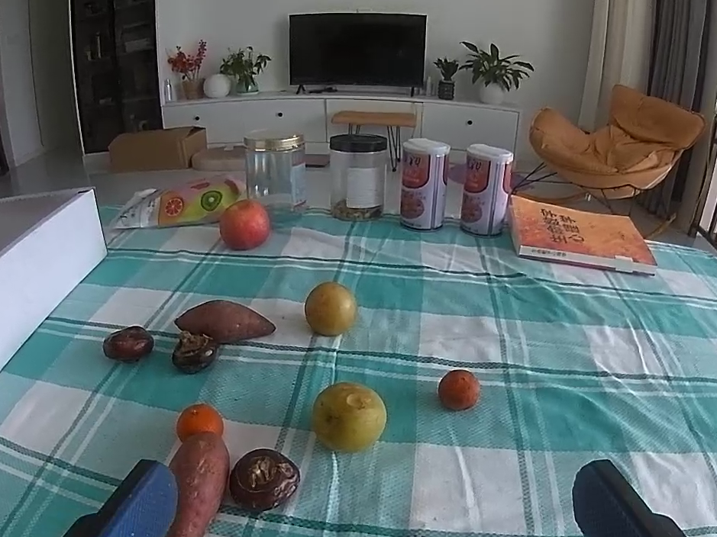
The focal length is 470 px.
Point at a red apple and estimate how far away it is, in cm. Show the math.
Pixel: (245, 225)
Edges: (245, 199), (245, 251)
Span in pixels = 251 − 199 = 52 px
Real span ≈ 6.7 cm
Depth = focal length × real span ÷ span in pixels = 470 × 6.7 ÷ 52 = 60.6 cm
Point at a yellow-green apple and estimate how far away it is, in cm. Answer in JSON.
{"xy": [348, 416], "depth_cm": 30.3}
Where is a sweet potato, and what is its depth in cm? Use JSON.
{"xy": [195, 496], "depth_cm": 25.2}
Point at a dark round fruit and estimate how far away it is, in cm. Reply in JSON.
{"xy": [264, 479], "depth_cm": 27.7}
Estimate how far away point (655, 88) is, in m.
2.08
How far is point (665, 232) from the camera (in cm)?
212.9
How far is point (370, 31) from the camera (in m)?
2.53
